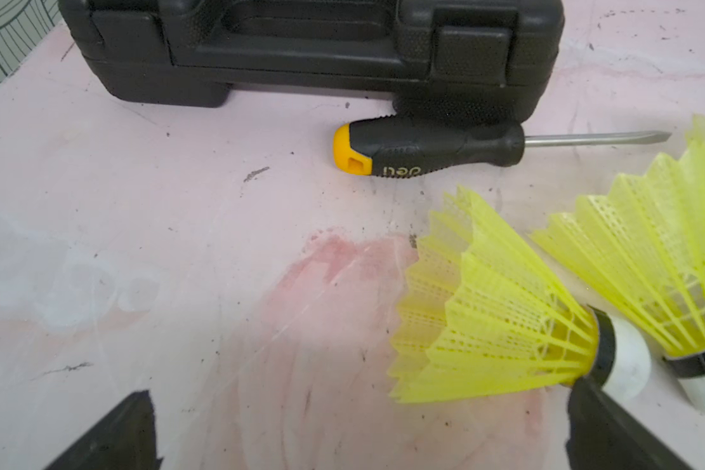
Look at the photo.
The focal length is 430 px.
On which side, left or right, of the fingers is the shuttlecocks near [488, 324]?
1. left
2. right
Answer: 2. right
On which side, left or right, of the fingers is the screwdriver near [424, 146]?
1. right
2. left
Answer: 1. right
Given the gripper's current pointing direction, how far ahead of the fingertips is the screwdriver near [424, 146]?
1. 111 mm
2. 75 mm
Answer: 1. 111 mm
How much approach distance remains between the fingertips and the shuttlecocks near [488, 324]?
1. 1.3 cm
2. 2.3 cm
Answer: 2. 2.3 cm
